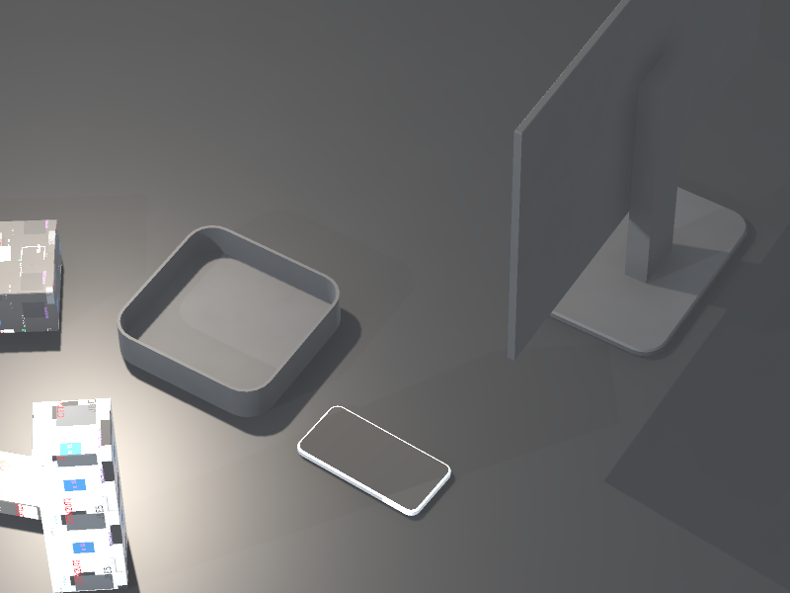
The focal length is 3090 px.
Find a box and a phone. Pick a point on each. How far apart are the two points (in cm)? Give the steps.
Box: pixel (80, 494), depth ~ 280.4 cm
Phone: pixel (374, 461), depth ~ 300.5 cm
Gap in the image plane ~ 26.6 cm
Depth gap = 300.5 - 280.4 = 20.1 cm
Straight-line distance = sqrt(gap in the image plane**2 + depth gap**2) = sqrt(26.6**2 + 20.1**2) = 33.3 cm
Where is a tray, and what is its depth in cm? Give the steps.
Pixel: (229, 320)
Edge pixels: (148, 279), (310, 360)
Span in the image = sqrt((310 - 148)**2 + (360 - 279)**2) = 181 px
True span ~ 18.7 cm
Distance = focal length * true span / span in the image = 3090 * 18.7 / 181 = 319.2 cm
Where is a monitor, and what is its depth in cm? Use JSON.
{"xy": [619, 178], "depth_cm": 302.3}
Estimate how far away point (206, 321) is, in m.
3.131
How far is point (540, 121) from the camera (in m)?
2.759
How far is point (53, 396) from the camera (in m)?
3.072
